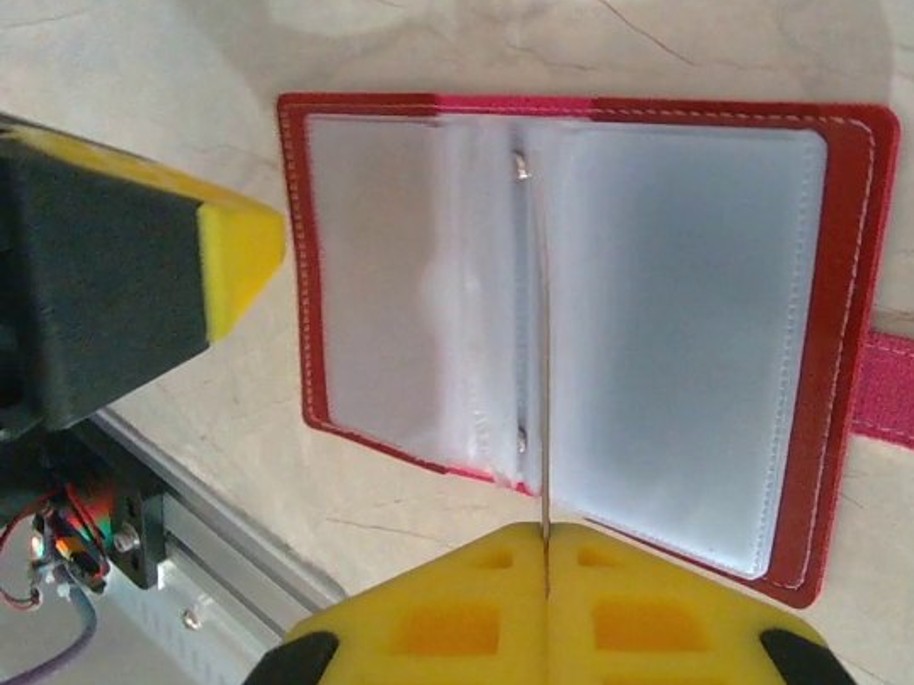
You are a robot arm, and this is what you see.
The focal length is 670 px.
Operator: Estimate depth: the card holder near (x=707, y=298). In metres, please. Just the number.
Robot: 0.133
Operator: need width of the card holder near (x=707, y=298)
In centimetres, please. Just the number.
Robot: 9.7
